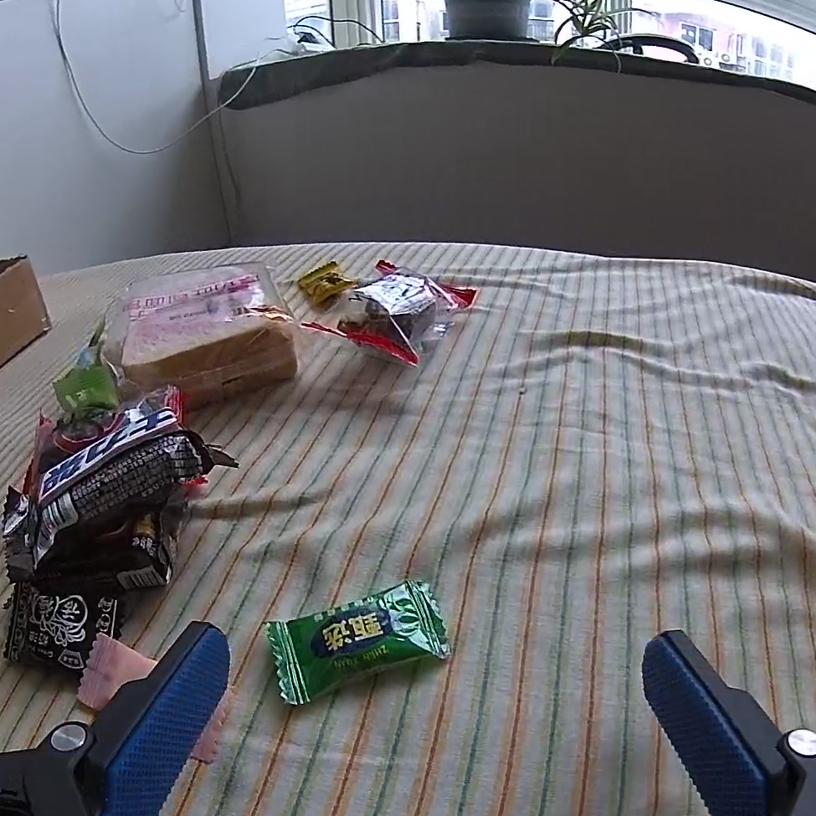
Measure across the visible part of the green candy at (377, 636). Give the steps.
Actual span: about 4.6 cm
Edges: (276, 666), (441, 617)
Span in pixels = sqrt((441 - 276)^2 + (666 - 617)^2) = 172 px
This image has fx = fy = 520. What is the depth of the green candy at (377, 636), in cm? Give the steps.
Depth = focal length * actual span / span in pixels = 520 * 4.6 / 172 = 13.9 cm
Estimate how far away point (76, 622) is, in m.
0.12
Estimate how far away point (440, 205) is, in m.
0.69
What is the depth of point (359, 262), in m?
0.33
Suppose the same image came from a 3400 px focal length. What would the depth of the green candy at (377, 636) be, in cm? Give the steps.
Depth = focal length * actual span / span in pixels = 3400 * 4.6 / 172 = 90.9 cm
